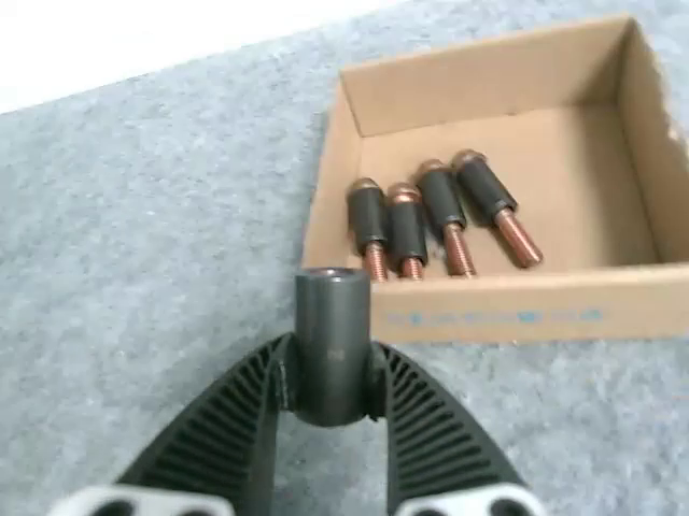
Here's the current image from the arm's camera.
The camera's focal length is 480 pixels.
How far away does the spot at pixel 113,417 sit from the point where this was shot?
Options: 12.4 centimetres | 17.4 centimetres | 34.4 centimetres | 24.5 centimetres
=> 24.5 centimetres
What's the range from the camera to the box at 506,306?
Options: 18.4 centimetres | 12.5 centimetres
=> 18.4 centimetres
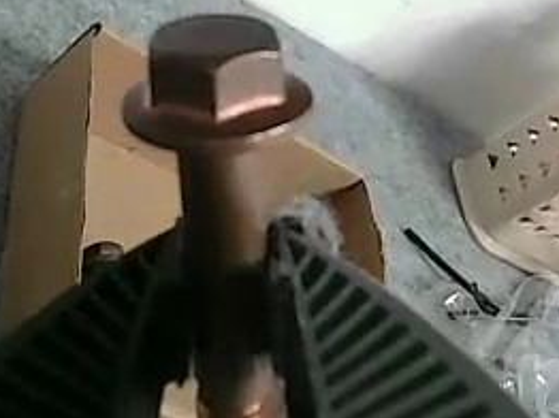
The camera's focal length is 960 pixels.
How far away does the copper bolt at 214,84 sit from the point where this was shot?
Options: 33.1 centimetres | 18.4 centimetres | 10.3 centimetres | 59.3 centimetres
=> 10.3 centimetres
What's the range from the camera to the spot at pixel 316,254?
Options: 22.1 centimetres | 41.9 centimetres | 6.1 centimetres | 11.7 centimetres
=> 11.7 centimetres
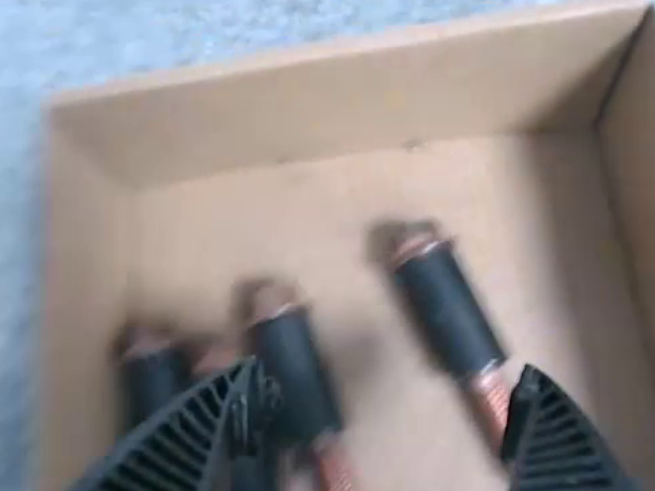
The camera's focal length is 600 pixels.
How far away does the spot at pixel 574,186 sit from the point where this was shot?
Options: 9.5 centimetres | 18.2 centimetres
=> 18.2 centimetres
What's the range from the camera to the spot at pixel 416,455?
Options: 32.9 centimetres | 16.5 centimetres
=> 16.5 centimetres
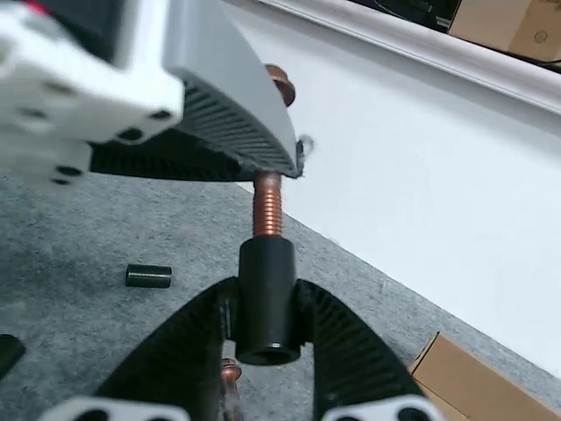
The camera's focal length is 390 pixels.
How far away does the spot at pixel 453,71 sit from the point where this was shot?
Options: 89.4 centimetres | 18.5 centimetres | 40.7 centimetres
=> 40.7 centimetres
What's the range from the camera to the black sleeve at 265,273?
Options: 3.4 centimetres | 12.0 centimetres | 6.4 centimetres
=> 12.0 centimetres
